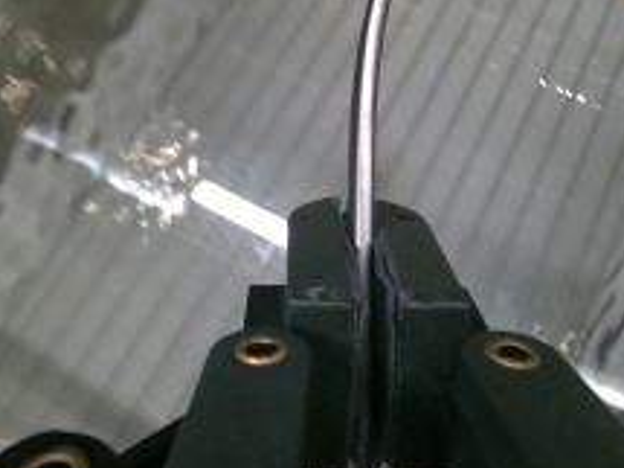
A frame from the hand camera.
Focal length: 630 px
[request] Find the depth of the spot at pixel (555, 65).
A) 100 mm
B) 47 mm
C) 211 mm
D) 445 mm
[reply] C
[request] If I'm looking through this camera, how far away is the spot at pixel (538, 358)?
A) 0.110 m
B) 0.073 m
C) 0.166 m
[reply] B
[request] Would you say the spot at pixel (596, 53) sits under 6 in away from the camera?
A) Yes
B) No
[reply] B
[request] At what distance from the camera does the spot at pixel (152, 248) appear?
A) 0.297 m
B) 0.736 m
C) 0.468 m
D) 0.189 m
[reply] D
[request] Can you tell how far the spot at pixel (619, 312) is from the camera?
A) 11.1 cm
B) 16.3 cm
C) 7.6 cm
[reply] B
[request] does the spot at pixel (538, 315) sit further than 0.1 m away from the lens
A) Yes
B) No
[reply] A
